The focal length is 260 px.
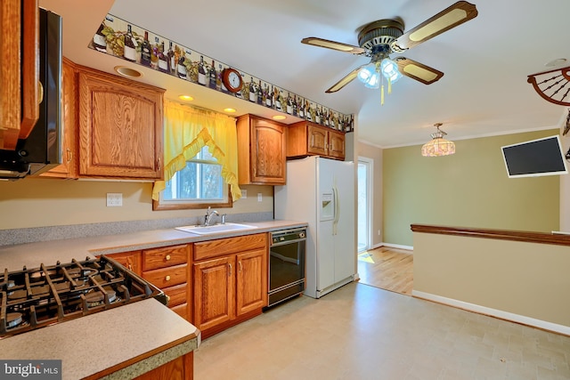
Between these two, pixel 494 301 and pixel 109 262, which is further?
pixel 494 301

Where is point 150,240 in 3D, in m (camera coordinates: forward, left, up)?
(1.88, 0.98, -0.37)

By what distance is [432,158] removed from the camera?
525 centimetres

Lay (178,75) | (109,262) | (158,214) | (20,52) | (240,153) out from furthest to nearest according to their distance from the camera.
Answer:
(240,153)
(158,214)
(178,75)
(109,262)
(20,52)

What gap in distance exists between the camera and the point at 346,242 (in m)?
3.46

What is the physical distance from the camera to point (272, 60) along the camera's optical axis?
2.19 m

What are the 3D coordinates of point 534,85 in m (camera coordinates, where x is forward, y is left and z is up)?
(2.39, -2.32, 0.97)

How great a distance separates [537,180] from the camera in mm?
4203

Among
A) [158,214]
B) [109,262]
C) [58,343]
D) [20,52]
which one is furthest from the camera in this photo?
[158,214]

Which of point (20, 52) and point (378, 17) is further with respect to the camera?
point (378, 17)

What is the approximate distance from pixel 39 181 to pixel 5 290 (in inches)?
49.2

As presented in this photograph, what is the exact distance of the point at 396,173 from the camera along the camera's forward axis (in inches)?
227

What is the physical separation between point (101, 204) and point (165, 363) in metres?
1.93

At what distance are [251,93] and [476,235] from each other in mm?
2769

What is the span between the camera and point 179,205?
2580 millimetres

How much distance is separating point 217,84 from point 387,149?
4.73 meters

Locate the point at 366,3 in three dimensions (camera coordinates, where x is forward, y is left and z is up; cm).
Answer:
(154, -49, 112)

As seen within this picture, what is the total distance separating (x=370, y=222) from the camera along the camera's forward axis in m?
5.61

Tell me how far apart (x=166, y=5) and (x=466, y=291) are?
3711 millimetres

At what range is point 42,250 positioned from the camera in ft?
5.19

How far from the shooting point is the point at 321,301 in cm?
297

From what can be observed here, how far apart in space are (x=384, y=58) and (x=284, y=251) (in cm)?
204

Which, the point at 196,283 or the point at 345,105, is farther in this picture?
the point at 345,105
